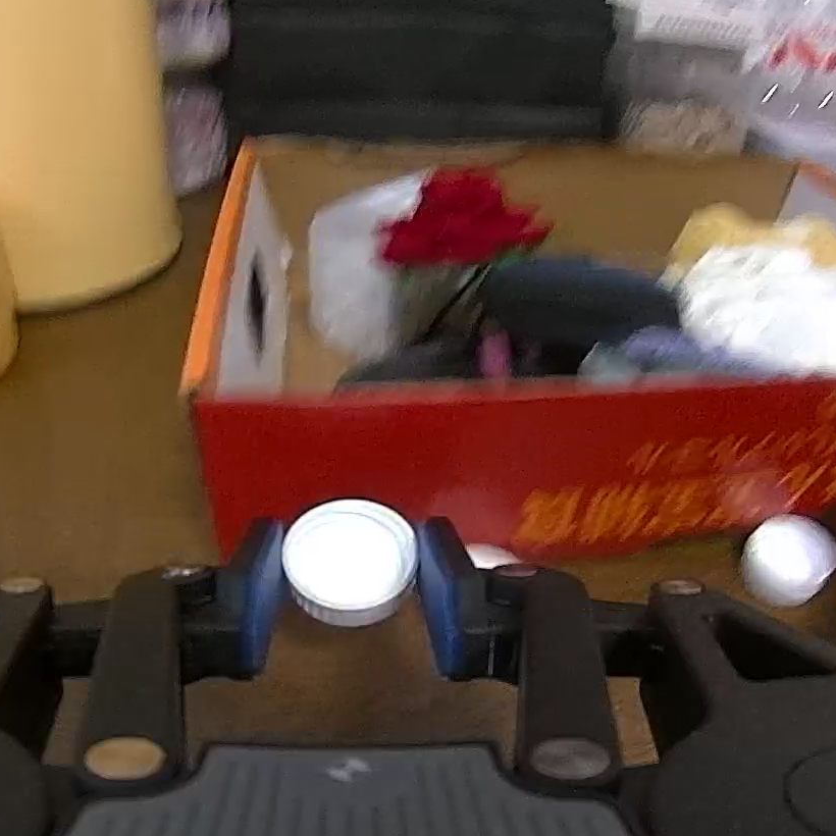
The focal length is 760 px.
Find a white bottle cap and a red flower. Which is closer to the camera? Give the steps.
White bottle cap: pixel (350, 571), depth ≈ 14.7 cm
Red flower: pixel (467, 219), depth ≈ 25.4 cm
Compare the depths: 14.7 < 25.4
Closer to the camera: white bottle cap
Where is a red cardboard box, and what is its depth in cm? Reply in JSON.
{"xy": [554, 438], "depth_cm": 19.3}
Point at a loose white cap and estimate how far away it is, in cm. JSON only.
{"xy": [790, 561], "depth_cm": 20.5}
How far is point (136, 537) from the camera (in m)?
0.239
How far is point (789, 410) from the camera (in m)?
0.194
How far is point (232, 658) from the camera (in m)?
0.099
